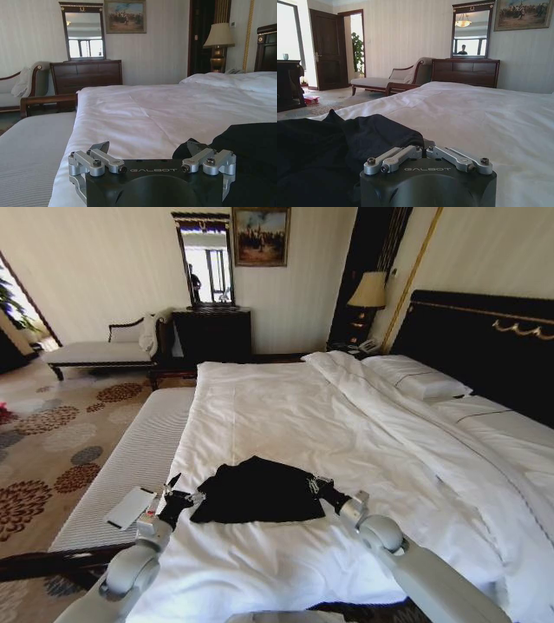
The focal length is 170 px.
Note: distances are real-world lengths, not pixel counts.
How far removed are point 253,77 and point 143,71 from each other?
2.510 metres

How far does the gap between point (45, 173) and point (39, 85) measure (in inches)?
95.97

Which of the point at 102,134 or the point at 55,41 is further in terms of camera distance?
the point at 55,41

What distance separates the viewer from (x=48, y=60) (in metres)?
3.132

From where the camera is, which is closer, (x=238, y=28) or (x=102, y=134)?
(x=102, y=134)

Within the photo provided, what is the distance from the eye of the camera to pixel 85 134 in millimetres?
577

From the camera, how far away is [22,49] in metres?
2.987

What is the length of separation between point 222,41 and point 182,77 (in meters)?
1.576

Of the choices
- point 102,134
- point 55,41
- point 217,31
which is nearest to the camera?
point 102,134

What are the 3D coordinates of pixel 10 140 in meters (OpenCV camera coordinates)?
(-0.719, 0.195, 0.944)

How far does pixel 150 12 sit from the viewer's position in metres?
3.400

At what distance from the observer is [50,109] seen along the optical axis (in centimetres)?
303.0

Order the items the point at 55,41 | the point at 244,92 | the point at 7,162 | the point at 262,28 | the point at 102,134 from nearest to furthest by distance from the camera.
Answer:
the point at 102,134 < the point at 7,162 < the point at 244,92 < the point at 262,28 < the point at 55,41

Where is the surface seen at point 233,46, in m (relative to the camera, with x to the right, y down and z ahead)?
(1.407, -0.884, 2.523)

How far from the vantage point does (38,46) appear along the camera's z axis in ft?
9.969

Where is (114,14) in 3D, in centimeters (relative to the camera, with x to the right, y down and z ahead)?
(-47.1, -173.7, 322.3)

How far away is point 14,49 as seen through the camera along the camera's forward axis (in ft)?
9.689

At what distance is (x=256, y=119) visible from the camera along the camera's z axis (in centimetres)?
67.1

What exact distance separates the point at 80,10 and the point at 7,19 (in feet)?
3.927

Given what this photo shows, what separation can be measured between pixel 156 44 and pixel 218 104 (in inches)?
119.02

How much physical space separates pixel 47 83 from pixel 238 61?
3.114m

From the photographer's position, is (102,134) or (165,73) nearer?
(102,134)

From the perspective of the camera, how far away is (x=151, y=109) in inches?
31.64
